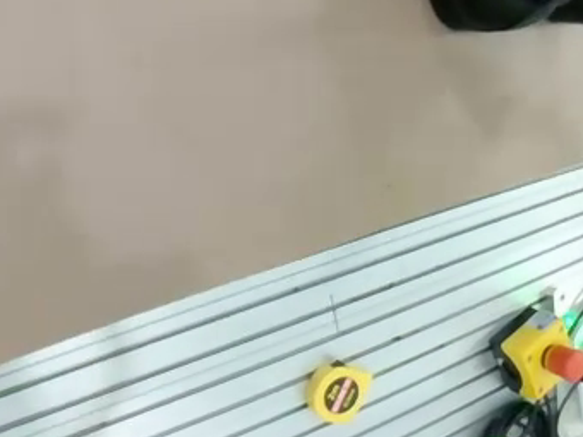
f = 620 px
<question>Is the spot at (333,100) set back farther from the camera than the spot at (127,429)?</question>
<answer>No</answer>
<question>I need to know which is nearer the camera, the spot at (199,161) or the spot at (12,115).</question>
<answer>Looks like the spot at (12,115).</answer>
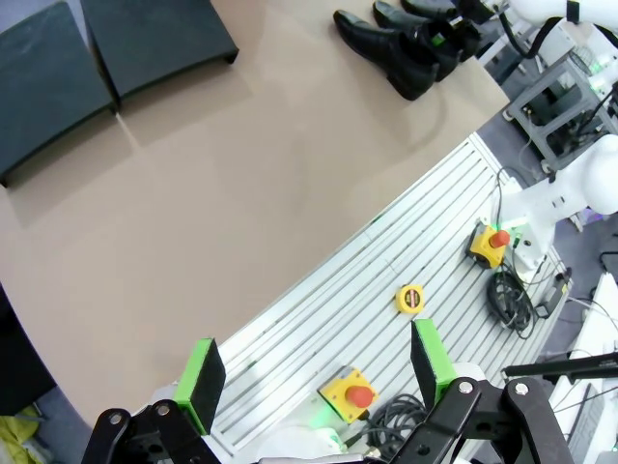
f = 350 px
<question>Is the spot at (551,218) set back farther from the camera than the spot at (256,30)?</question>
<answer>Yes</answer>
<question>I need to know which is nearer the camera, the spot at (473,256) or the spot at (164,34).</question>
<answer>Looks like the spot at (164,34).</answer>
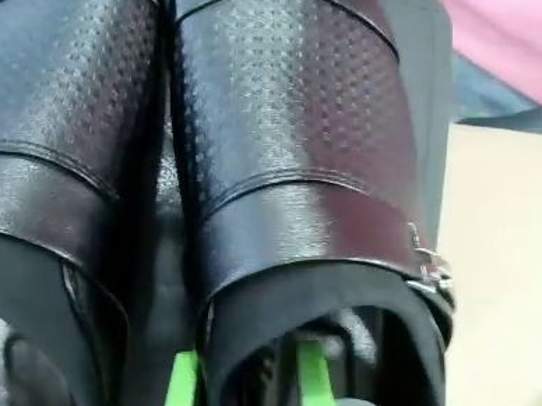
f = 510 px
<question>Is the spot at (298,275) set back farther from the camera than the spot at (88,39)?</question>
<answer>No</answer>
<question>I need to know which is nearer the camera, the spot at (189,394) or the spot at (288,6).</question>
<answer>Looks like the spot at (189,394).</answer>
